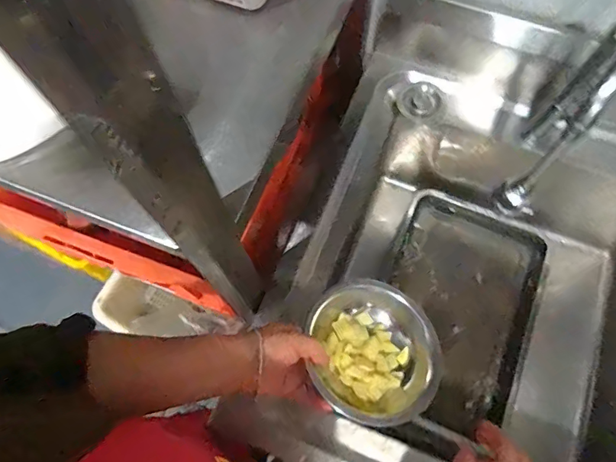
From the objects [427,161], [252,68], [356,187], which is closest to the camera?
[252,68]

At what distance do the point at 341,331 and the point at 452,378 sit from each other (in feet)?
1.228

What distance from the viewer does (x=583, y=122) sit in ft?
1.524

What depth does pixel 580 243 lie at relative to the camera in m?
0.923

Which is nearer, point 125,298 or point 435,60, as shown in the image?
point 435,60

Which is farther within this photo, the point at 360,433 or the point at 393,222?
the point at 393,222

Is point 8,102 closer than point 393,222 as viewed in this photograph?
Yes

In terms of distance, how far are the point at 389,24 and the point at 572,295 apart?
0.625 meters

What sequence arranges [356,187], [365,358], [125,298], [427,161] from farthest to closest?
[125,298] → [427,161] → [356,187] → [365,358]

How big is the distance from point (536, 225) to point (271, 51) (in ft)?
2.108

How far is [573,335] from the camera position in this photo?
862 mm

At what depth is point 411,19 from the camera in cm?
73.9

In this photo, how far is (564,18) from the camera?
66.6 centimetres

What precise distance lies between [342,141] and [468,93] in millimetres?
255

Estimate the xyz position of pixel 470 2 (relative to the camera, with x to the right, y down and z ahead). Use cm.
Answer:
(25.7, -36.2, 70.2)

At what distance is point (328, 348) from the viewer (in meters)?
0.560

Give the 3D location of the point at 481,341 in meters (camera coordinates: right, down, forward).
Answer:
(0.332, 0.211, 0.865)

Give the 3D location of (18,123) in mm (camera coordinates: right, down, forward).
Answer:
(-339, -126, 522)

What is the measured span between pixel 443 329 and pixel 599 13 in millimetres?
565

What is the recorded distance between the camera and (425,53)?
2.586 ft

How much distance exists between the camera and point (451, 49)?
2.543ft

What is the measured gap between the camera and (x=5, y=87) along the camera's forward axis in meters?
0.499

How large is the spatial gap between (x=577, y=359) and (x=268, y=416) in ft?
2.019
